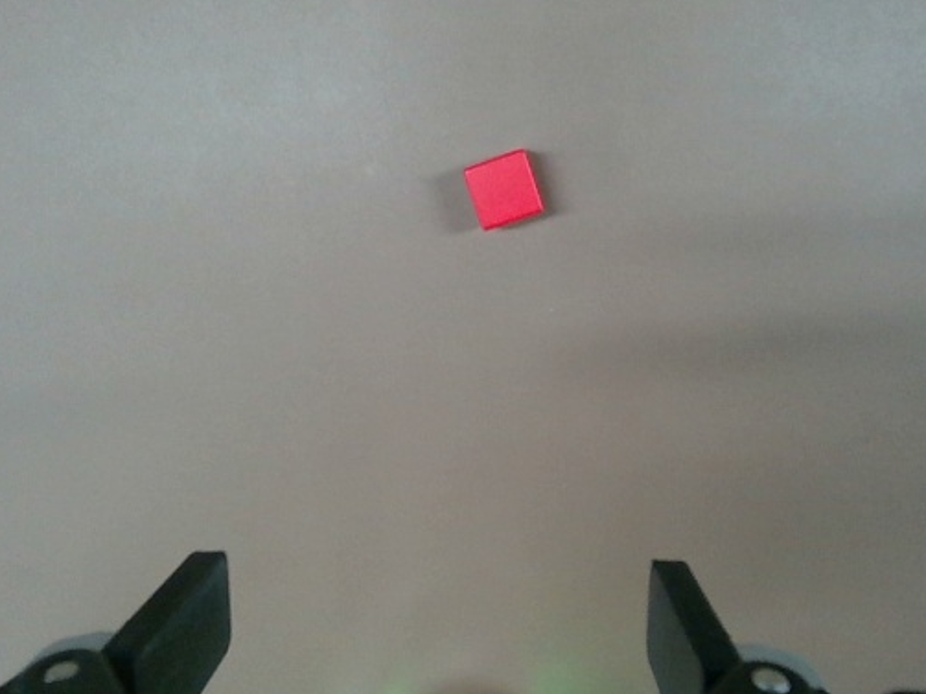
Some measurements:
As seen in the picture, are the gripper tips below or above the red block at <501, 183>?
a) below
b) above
a
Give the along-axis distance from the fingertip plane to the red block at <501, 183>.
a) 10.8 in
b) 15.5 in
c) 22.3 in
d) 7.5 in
b
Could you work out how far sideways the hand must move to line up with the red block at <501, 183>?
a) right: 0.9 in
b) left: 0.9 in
a
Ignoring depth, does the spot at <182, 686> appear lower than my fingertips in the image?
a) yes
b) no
a
